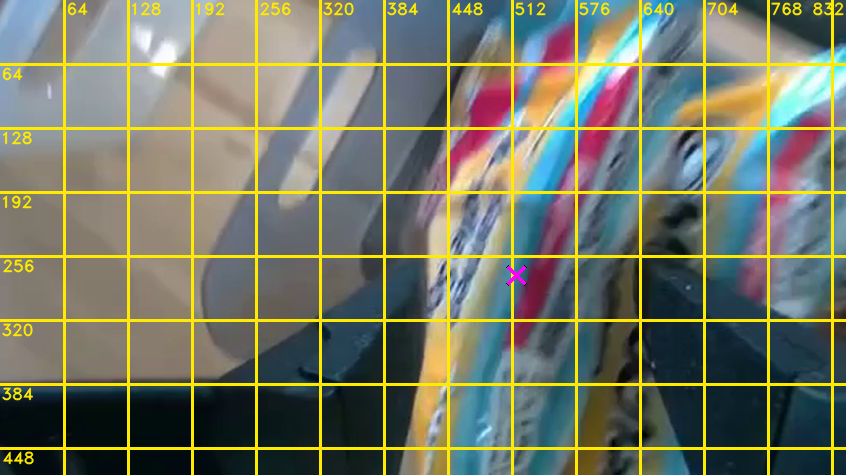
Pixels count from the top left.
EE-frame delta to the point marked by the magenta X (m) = 0.004 left, 0.001 up and 0.002 back
